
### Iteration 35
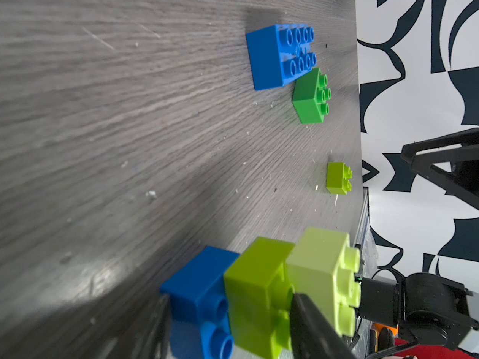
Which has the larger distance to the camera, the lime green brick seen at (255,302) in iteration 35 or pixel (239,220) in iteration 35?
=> Pixel (239,220) in iteration 35
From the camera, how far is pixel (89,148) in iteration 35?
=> 2.5 inches

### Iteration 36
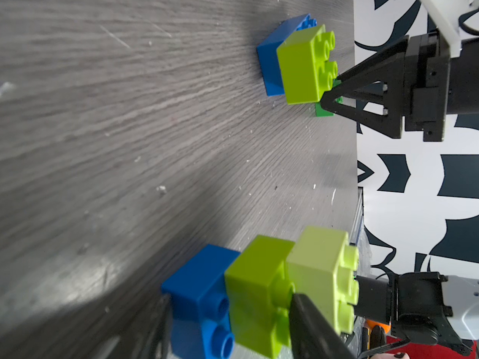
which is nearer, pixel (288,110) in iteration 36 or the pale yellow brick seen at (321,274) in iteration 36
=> The pale yellow brick seen at (321,274) in iteration 36
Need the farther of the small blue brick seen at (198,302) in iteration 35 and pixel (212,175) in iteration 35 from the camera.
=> Pixel (212,175) in iteration 35
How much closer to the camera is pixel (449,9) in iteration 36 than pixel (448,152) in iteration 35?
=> 2.6 inches
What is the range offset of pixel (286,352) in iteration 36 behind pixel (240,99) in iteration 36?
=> 3.3 inches
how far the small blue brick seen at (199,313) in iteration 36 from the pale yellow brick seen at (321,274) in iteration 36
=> 1.7 inches
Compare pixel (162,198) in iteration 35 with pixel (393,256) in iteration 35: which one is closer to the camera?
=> Pixel (162,198) in iteration 35
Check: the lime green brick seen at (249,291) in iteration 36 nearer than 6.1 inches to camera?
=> Yes
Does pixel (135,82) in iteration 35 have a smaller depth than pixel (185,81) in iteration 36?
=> Yes
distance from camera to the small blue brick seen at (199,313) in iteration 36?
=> 3.2 inches
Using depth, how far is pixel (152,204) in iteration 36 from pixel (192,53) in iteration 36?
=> 2.2 inches
